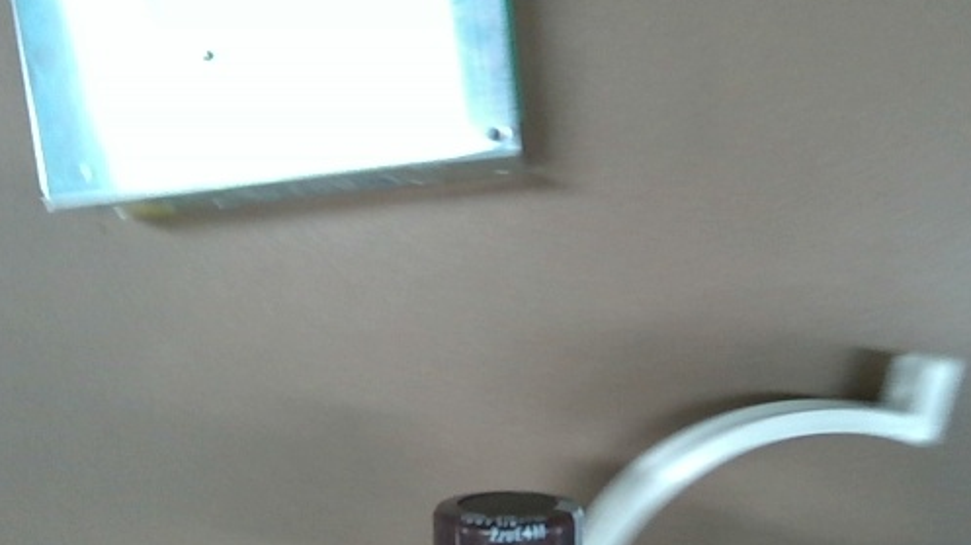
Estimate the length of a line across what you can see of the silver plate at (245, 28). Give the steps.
True size ~ 12.9 cm
Opposite edges: (19, 34), (509, 15)
Size in pixels = sqrt((509 - 19)**2 + (34 - 15)**2) = 490 px
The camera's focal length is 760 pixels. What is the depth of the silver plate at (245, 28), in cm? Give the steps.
Depth = focal length * true size / size in pixels = 760 * 12.9 / 490 = 20.0 cm
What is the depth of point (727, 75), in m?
0.230
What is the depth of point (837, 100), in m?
0.230
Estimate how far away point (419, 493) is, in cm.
24.5
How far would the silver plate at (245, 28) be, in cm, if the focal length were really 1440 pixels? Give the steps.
Depth = focal length * true size / size in pixels = 1440 * 12.9 / 490 = 37.9 cm
